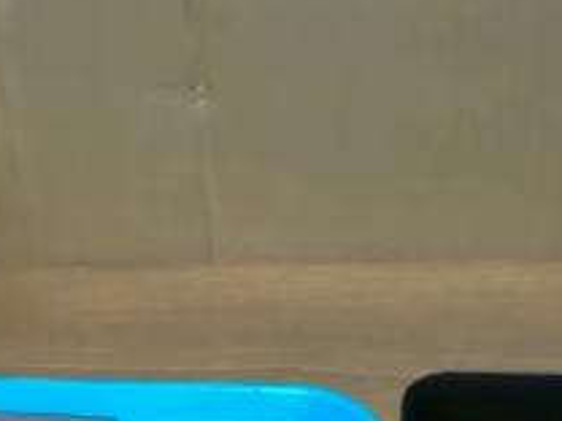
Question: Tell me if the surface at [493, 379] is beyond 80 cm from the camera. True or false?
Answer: false

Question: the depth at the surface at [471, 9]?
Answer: approximately 57.8 cm

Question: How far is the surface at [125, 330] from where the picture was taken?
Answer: approximately 56.5 cm

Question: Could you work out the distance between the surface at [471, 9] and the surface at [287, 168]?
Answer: approximately 16.0 cm

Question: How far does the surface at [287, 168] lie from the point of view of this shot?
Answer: approximately 63.3 cm

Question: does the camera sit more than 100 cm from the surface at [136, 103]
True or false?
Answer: false

